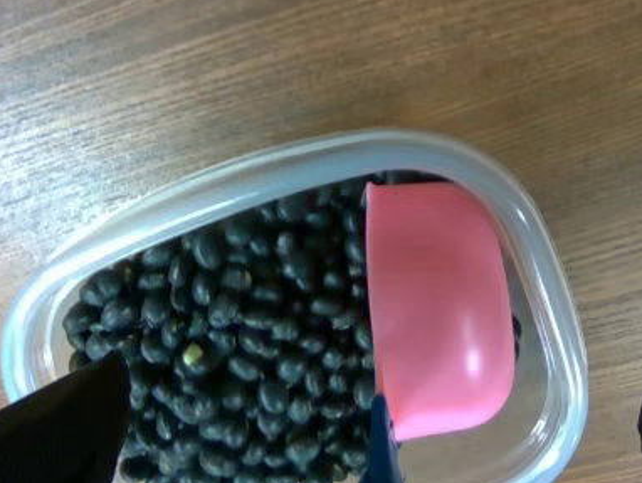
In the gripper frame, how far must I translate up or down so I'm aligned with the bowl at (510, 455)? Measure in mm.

68 down

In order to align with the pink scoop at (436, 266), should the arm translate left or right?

right

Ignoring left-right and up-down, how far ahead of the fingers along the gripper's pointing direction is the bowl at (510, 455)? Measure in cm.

4.2

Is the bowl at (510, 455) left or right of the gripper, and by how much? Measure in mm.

34 right

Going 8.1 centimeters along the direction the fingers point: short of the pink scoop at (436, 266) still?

no

